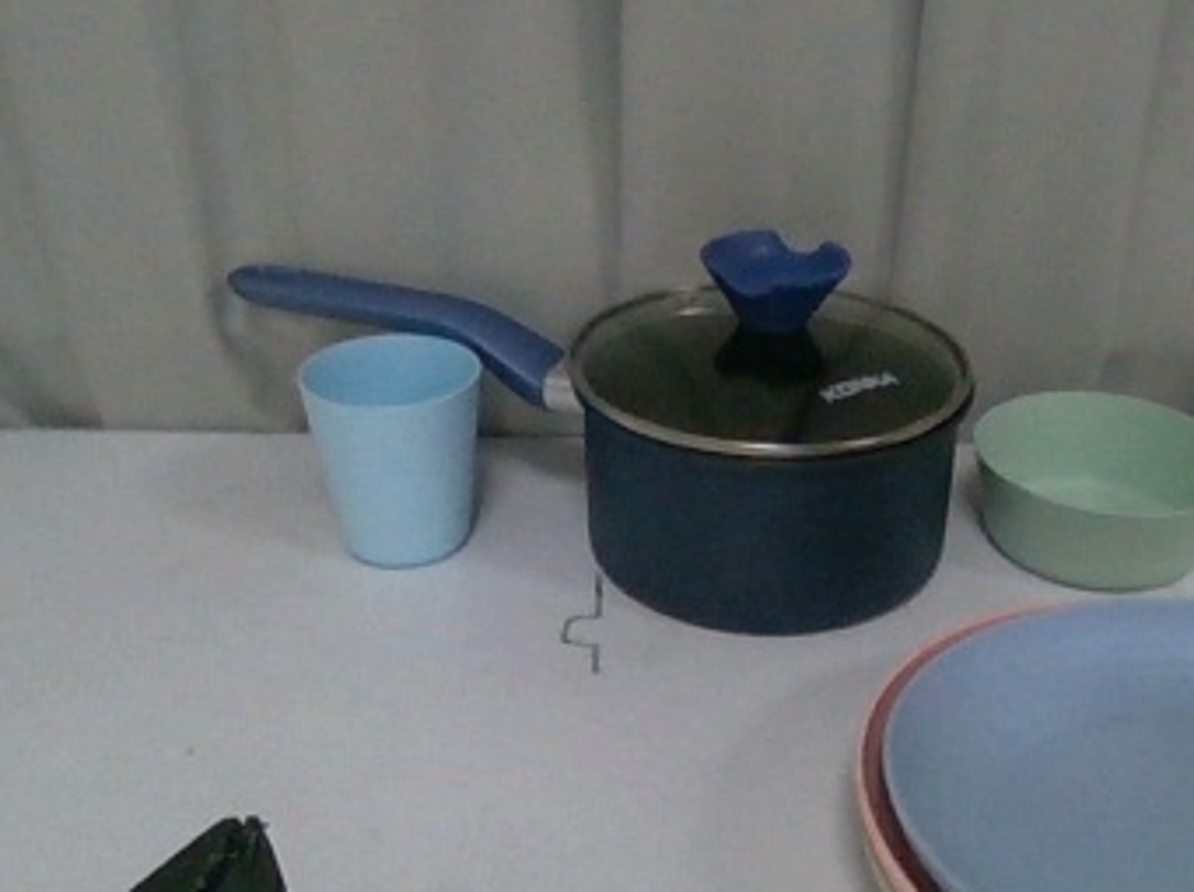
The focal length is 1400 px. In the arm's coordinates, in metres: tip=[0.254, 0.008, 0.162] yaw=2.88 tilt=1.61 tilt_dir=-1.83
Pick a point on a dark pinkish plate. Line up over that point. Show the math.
Dark pinkish plate: pixel (887, 820)
Spot straight below the gripper: below the picture
Error right in the picture ≈ 0.060 m
Error up in the picture ≈ 0.268 m
Picture right, in the arm's axes = (cos(yaw), sin(yaw)) = (cos(2.88), sin(2.88)) = (-0.966, 0.259)
Picture up, in the arm's axes = (-sin(yaw), cos(yaw)) = (-0.259, -0.966)
Move = error right · picture right + error up · picture up = 0.060 · (-0.966, 0.259) + 0.268 · (-0.259, -0.966) = (-0.127, -0.243) m
Target = tip + move = (0.254, 0.008) + (-0.127, -0.243) = (0.127, -0.235) m
Distance to move = √((-0.127)² + (-0.243)²) = 0.274 m
Lined up before moving (within 0.02 m)? 0.274 ≥ 0.02, so no
